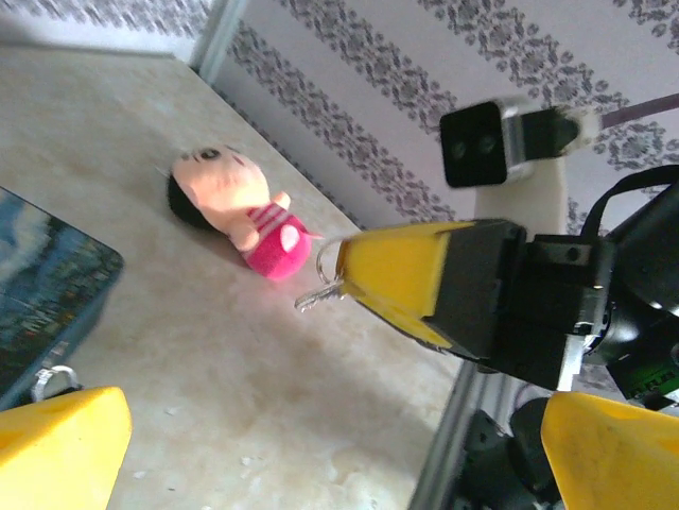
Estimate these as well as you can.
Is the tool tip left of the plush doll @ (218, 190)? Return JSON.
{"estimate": false}

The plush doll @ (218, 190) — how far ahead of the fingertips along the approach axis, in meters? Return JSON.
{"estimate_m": 0.350}

